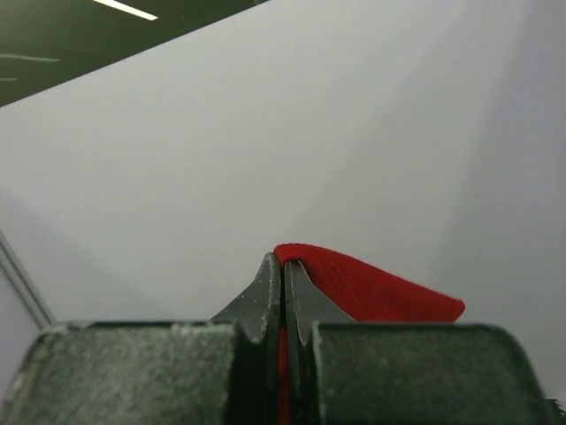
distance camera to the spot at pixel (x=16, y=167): 73 cm
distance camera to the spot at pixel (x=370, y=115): 60 cm
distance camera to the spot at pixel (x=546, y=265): 65 cm
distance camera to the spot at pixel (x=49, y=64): 82 cm
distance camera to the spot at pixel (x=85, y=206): 74 cm
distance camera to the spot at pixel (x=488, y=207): 63 cm
